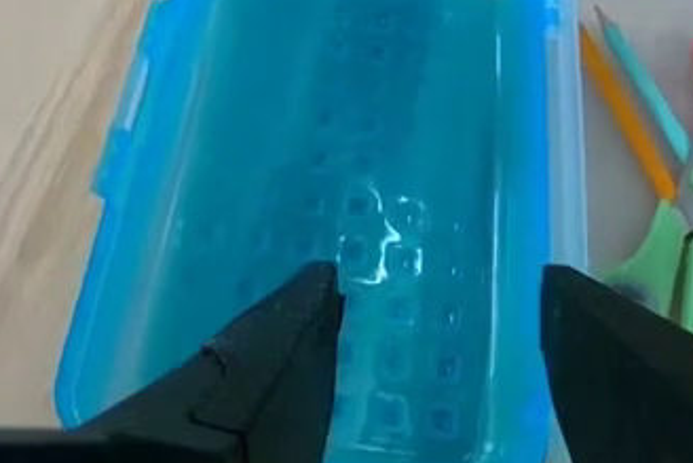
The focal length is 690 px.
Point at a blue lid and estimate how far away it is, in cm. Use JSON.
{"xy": [330, 127], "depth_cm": 26.1}
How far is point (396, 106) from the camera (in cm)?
26.9
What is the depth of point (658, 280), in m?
0.249
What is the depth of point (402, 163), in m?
0.259
